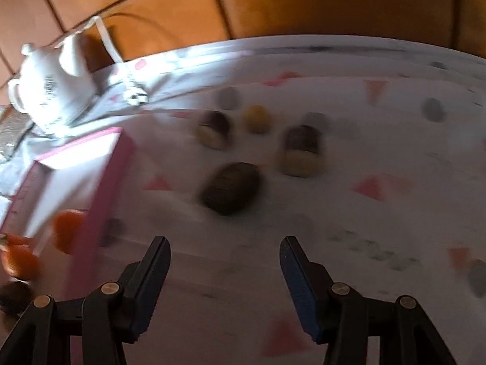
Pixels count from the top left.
Operator: Putting the dark cylindrical fruit chunk @ (234, 185) and the white teapot @ (54, 89) in a lunchbox without changing their sideways order in the image, on which side does the white teapot @ (54, 89) end up: right or left?
Robot: left
Operator: To slide the white teapot @ (54, 89) until it touches the dark cylindrical fruit chunk @ (234, 185), which way, left or right, must the white teapot @ (54, 89) be pushed as seen in the image?
Robot: right
Operator: Would it be accurate to say the dark cylindrical fruit chunk @ (234, 185) is farther from the camera than the white teapot @ (54, 89)?
Robot: no
